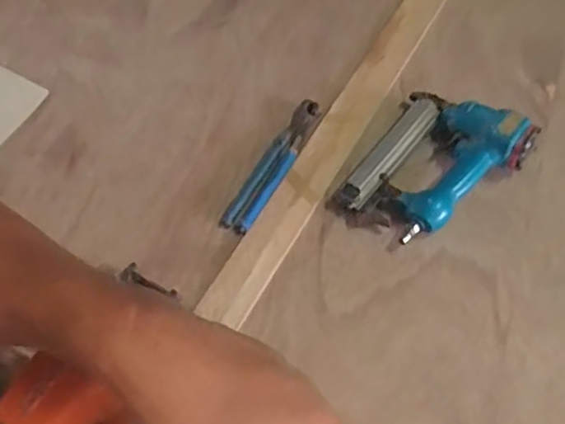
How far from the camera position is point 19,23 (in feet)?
3.248

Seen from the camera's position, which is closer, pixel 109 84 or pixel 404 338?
pixel 404 338

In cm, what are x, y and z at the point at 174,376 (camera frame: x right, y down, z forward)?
(-4.6, 6.9, 25.5)

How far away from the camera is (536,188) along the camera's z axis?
0.765 meters

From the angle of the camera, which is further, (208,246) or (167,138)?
(167,138)

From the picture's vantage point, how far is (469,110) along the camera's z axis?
2.542ft

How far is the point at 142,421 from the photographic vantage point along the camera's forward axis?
0.250 metres

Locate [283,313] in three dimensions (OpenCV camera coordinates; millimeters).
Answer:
(1, 115, 690)

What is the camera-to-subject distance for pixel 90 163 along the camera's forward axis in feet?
2.732

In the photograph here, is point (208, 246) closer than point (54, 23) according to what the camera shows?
Yes

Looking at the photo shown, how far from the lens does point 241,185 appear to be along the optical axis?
0.796m

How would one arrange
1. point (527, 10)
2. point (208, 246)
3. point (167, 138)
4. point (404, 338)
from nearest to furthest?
1. point (404, 338)
2. point (208, 246)
3. point (167, 138)
4. point (527, 10)

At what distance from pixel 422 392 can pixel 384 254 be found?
0.171 metres

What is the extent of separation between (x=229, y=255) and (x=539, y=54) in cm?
53.6

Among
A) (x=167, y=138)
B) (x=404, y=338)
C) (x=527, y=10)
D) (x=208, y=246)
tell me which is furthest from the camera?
(x=527, y=10)

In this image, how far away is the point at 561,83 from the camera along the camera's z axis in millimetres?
849

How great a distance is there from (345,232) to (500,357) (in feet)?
0.740

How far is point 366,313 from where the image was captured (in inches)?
27.22

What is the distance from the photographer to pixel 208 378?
257 millimetres

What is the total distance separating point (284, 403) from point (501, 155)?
581 millimetres

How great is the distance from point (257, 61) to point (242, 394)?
2.338 feet

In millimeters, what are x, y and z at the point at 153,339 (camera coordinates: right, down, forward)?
(-55, 54, 259)

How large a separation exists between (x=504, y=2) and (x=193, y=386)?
872 mm
